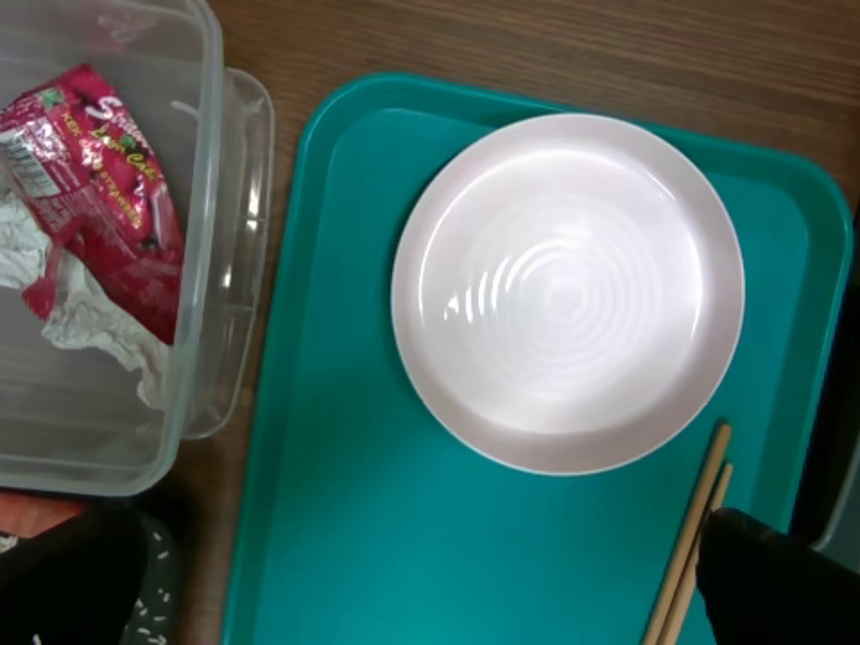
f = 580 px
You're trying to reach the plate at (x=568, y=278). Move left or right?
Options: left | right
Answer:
right
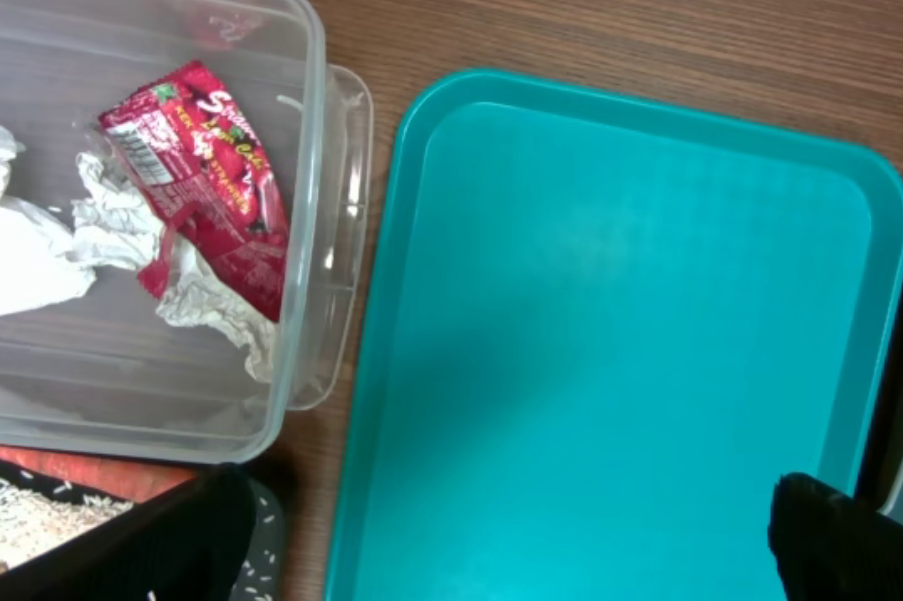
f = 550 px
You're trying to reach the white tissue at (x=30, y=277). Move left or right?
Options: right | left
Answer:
left
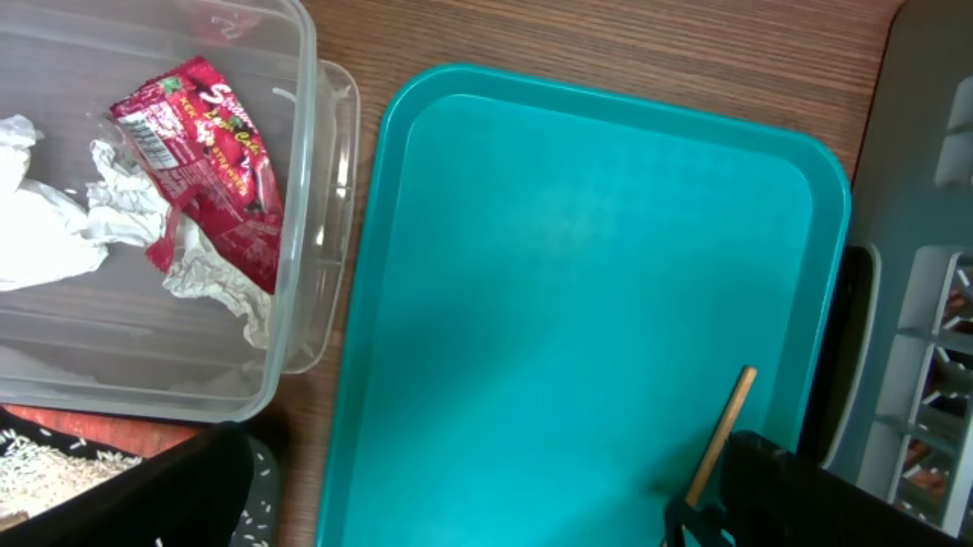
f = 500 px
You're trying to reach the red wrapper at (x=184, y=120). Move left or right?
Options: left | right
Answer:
left
